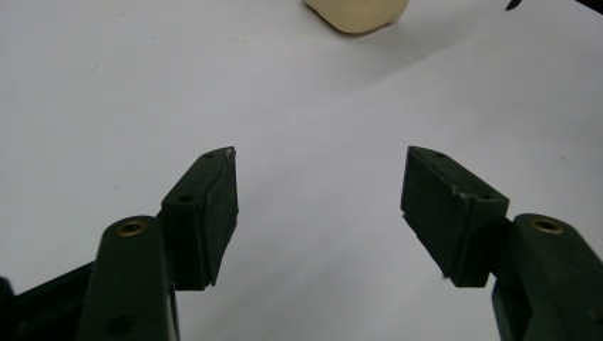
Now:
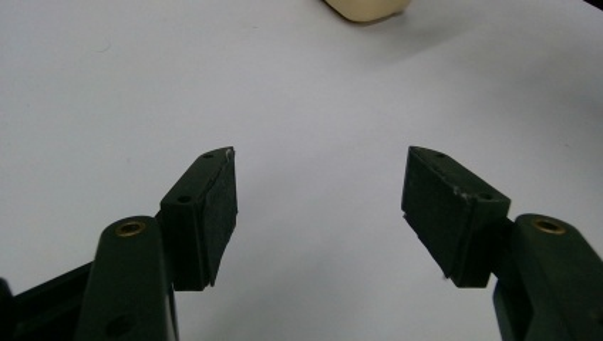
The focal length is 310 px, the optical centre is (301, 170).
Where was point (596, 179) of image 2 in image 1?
[597, 190]
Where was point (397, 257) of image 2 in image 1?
[392, 281]
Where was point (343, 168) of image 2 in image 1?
[336, 187]
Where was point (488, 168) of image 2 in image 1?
hidden
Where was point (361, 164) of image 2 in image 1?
[355, 182]
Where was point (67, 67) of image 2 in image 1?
[55, 90]
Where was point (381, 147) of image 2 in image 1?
[375, 163]
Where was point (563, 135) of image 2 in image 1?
[562, 145]
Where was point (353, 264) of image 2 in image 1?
[347, 290]
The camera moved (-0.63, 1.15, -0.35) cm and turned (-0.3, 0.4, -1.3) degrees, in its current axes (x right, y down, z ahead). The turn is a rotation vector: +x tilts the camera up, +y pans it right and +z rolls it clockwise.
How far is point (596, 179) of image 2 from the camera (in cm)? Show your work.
Same point in image 1: (597, 190)
Lens distortion: small
Corrected for the turn = (597, 190) rotated by (0.3, -0.4, 1.3) degrees = (592, 195)
Parallax in y = 195 - 179 = 16 px
Pixels from centre = 195 - 170 = 25 px
Depth = (focal length × move down - pixels from centre × move ahead) / parallax = (310 × 1.15 - 25 × (-0.35)) / 16 = (356.5 - (-8.75)) / 16 = 365.25 / 16 = 22.8 cm
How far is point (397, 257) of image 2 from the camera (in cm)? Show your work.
Same point in image 1: (392, 281)
Lens distortion: small
Corrected for the turn = (392, 281) rotated by (0.3, -0.4, 1.3) degrees = (387, 281)
Parallax in y = 281 - 257 = 24 px
Pixels from centre = 281 - 170 = 111 px
Depth = (focal length × move down - pixels from centre × move ahead) / parallax = (310 × 1.15 - 111 × (-0.35)) / 24 = (356.5 - (-38.85)) / 24 = 395.35 / 24 = 16.5 cm
